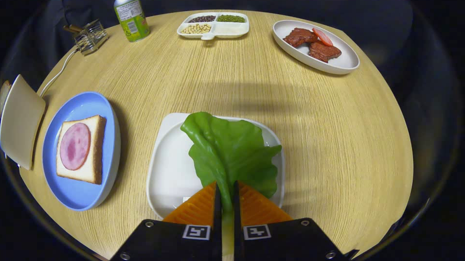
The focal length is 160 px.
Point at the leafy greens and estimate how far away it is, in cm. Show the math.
Pixel: (231, 152)
Edge pixels: (194, 167), (264, 144)
Size in pixels = sqrt((264 - 194)**2 + (167 - 144)**2) = 74 px
True size ~ 7.5 cm
Depth = focal length * true size / size in pixels = 160 * 7.5 / 74 = 16.2 cm
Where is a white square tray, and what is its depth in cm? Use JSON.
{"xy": [168, 166], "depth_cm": 16.2}
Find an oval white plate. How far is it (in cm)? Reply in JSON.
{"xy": [340, 62], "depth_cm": 24.8}
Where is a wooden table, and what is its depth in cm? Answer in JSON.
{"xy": [253, 79], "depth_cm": 23.1}
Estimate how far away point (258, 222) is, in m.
0.076
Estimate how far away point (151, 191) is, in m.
0.140
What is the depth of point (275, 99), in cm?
21.1
